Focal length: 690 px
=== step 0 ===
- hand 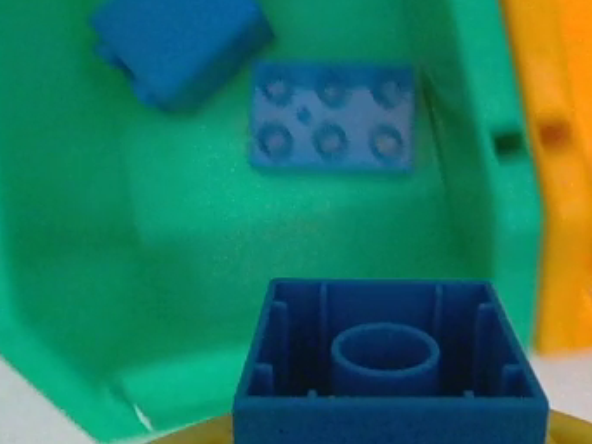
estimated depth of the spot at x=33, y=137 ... 169 mm.
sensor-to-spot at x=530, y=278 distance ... 152 mm.
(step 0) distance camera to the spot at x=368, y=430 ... 65 mm.
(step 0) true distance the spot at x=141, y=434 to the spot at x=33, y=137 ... 84 mm.
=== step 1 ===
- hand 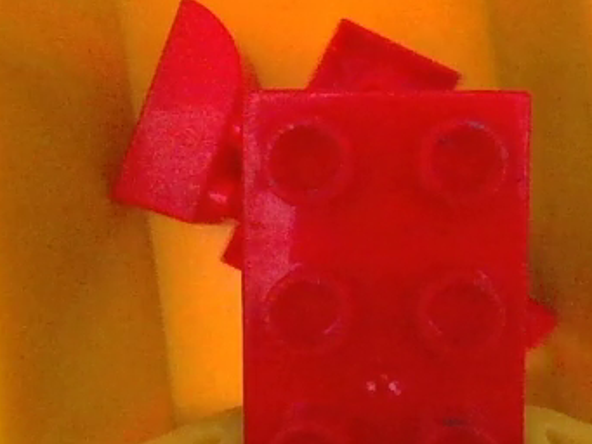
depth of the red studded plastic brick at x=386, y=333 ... 70 mm.
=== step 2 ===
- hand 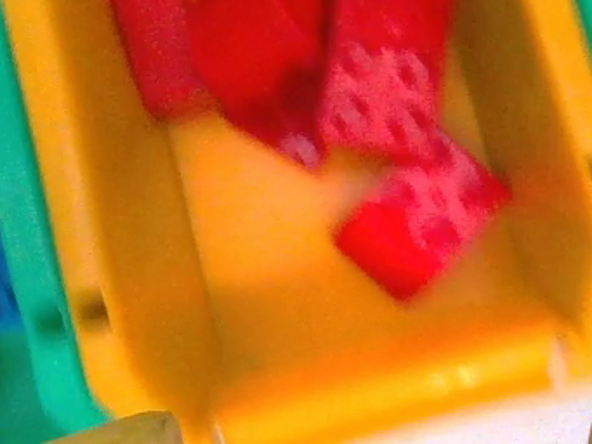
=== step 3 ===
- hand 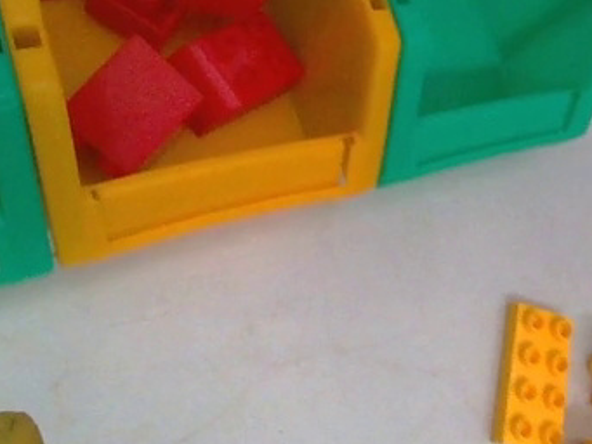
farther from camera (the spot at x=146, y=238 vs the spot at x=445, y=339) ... The spot at x=445, y=339.
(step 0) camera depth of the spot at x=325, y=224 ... 216 mm.
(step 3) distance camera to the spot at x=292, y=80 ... 282 mm.
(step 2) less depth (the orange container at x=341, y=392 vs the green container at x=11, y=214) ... The green container.
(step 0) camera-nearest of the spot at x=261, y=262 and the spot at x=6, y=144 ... The spot at x=6, y=144.
